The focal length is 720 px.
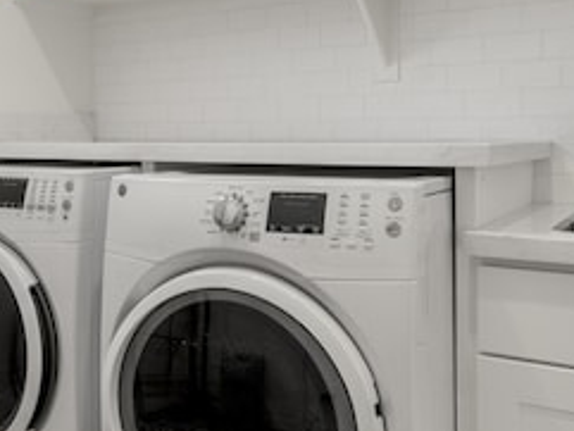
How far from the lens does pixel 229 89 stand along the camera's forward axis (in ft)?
7.87

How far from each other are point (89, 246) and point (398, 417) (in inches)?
30.5

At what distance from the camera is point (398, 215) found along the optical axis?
1.23 m

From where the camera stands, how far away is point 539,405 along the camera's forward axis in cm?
136

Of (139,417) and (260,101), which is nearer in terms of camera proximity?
(139,417)

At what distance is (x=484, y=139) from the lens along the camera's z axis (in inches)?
78.3

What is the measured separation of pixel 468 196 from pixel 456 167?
6cm

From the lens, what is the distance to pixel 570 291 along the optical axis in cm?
131

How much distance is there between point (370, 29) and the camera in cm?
201

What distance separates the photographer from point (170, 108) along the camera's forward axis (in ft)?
8.30

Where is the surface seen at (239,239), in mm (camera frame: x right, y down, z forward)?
(-89, 39, 1330)

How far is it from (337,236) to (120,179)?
1.66ft

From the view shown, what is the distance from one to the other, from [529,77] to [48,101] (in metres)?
1.59

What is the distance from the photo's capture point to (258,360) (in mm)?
1347

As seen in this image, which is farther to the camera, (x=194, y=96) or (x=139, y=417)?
(x=194, y=96)

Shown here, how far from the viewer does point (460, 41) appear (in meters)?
2.00

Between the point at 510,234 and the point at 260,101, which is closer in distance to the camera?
the point at 510,234

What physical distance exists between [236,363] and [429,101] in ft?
3.45

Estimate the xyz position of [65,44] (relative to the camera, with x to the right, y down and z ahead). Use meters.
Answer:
(-0.81, -0.63, 2.54)

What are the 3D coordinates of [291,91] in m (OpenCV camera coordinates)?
(0.01, -0.40, 2.28)

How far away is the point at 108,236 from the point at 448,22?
1142 millimetres
